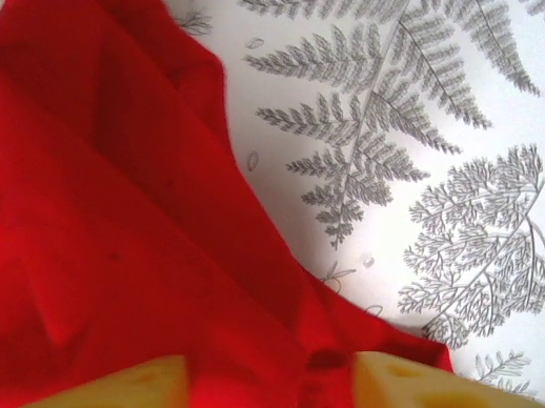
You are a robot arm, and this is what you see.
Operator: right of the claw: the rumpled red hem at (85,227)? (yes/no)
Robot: no
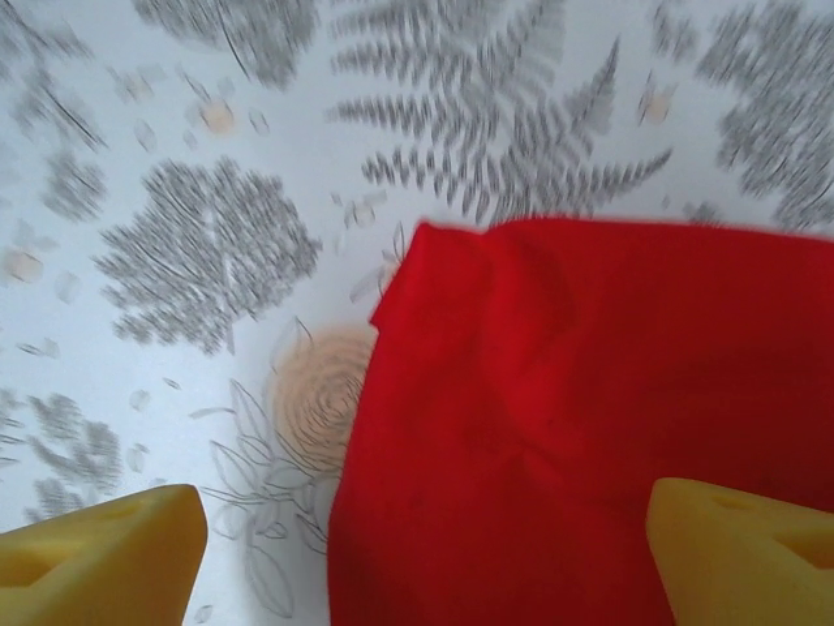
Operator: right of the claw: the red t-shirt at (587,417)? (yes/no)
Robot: yes
